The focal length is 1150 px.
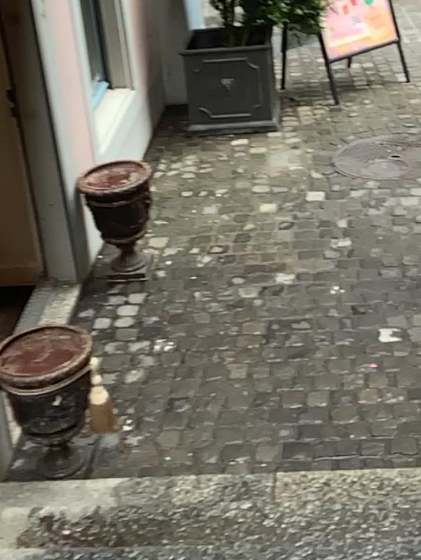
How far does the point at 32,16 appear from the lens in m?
4.76

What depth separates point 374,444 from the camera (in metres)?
4.06

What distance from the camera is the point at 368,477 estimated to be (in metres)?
3.68

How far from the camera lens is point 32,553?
3.19 meters

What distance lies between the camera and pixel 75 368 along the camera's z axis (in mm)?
4212

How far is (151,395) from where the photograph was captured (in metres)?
4.55
